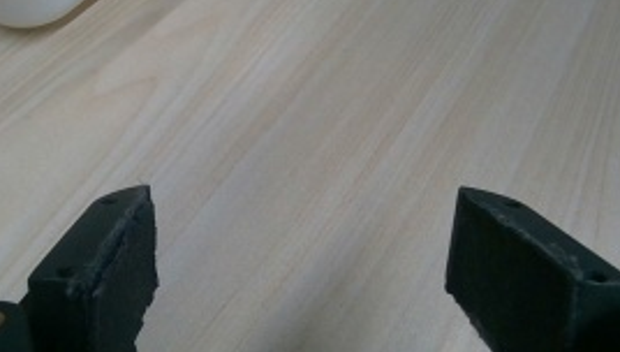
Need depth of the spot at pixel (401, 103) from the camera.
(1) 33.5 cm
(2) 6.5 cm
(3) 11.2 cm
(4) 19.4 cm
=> 4
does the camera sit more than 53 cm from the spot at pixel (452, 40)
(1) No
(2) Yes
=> 1
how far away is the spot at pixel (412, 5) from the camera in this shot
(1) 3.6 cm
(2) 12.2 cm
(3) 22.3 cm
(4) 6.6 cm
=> 3
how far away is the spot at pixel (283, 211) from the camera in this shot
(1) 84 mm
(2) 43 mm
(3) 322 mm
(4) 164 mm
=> 4
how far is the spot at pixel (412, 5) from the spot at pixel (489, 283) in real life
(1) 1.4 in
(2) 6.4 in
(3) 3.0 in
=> 2
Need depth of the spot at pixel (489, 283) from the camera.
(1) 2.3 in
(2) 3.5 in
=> 2
